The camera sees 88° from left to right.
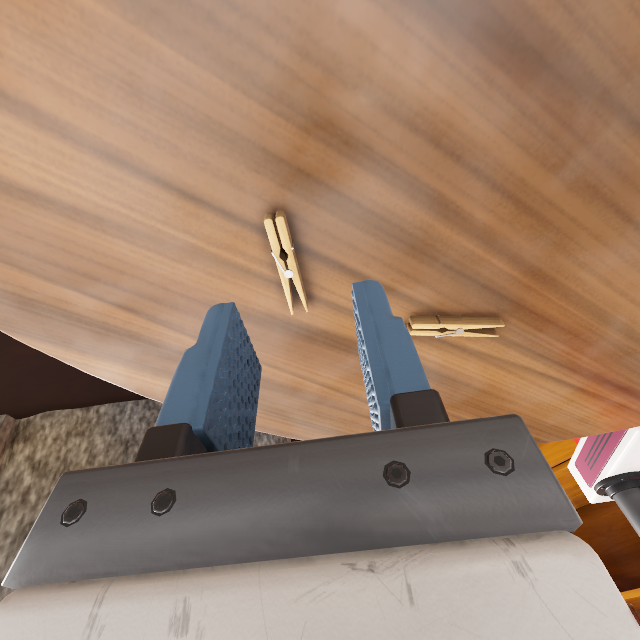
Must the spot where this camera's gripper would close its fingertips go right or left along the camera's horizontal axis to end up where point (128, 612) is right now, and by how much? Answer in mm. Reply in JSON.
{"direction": "left", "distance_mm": 21}

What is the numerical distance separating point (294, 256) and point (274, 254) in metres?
0.013

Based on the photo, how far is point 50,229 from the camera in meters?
0.197

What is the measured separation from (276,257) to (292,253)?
0.034 ft

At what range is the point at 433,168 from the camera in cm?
18.4

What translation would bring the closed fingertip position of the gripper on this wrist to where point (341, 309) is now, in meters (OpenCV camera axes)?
(0.023, -0.012, 0.115)

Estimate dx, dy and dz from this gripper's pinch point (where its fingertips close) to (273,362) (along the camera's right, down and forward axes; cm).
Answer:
(-3.2, 3.2, 14.9)

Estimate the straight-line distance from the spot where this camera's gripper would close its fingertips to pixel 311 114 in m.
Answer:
0.112

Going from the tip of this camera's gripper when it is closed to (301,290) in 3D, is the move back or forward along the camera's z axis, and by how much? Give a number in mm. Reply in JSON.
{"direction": "forward", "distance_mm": 90}

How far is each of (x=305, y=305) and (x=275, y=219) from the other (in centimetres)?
6.4

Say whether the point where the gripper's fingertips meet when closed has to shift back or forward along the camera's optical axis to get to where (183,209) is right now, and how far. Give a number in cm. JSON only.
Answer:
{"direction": "forward", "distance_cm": 6.1}

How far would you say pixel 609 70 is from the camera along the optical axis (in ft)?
0.522

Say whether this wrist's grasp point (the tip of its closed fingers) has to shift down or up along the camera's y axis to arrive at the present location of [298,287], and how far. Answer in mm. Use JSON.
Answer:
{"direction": "up", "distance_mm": 25}

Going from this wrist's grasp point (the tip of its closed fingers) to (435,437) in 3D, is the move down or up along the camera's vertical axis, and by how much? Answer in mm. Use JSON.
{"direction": "down", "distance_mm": 18}

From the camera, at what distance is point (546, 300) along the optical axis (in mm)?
250

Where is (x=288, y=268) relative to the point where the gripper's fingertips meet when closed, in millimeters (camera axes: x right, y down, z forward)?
(-13, -37, 80)

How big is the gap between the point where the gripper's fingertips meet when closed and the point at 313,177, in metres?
0.099

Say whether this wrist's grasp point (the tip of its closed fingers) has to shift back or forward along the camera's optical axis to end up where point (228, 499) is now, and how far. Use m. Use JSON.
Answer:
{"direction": "back", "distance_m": 0.071}

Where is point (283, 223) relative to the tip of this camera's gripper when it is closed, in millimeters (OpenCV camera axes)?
(-14, -59, 59)

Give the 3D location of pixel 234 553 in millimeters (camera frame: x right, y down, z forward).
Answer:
(-14, 38, 53)
